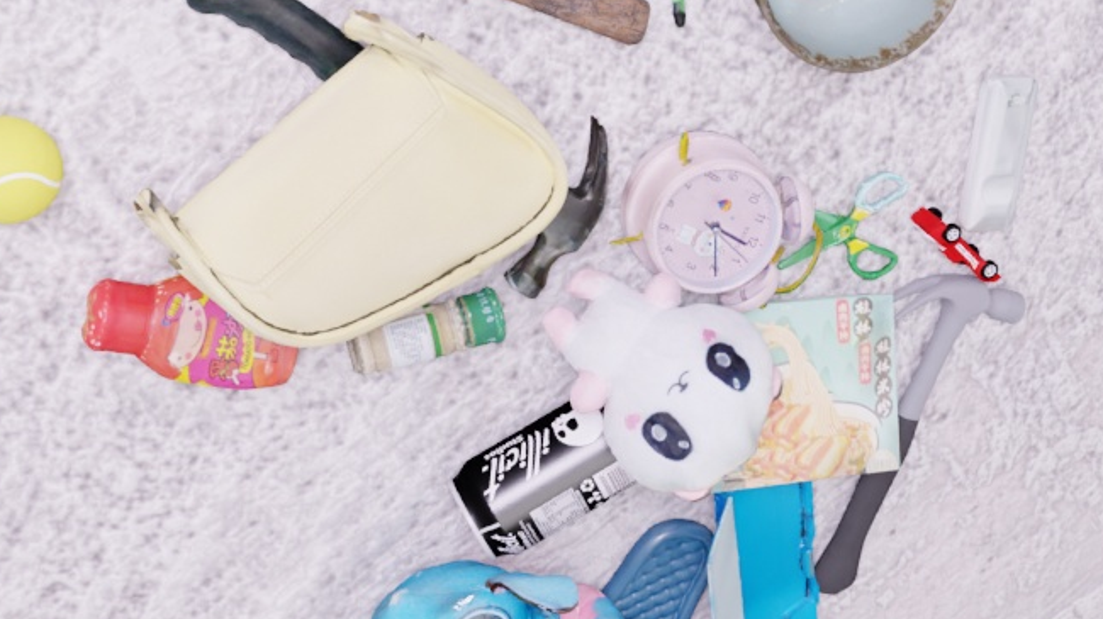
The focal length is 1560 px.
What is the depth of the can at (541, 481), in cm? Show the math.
Edge pixels: (471, 521), (605, 441)
Physical span ≈ 11.7 cm
Span in pixels = sqrt((605 - 471)^2 + (521 - 441)^2) = 156 px
Depth = focal length * physical span / span in pixels = 1560 * 11.7 / 156 = 117.0 cm
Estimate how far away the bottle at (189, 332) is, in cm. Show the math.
Edge pixels: (89, 295), (292, 373)
Physical span ≈ 14.4 cm
Span in pixels = sqrt((292 - 89)^2 + (373 - 295)^2) = 217 px
Depth = focal length * physical span / span in pixels = 1560 * 14.4 / 217 = 103.5 cm
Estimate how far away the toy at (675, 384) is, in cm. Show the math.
Edge pixels: (542, 322), (762, 431)
Physical span ≈ 17.4 cm
Span in pixels = sqrt((762 - 542)^2 + (431 - 322)^2) = 246 px
Depth = focal length * physical span / span in pixels = 1560 * 17.4 / 246 = 110.3 cm
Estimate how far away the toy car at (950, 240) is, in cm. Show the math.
Edge pixels: (919, 208), (994, 283)
Physical span ≈ 8.6 cm
Span in pixels = sqrt((994 - 919)^2 + (283 - 208)^2) = 106 px
Depth = focal length * physical span / span in pixels = 1560 * 8.6 / 106 = 126.6 cm
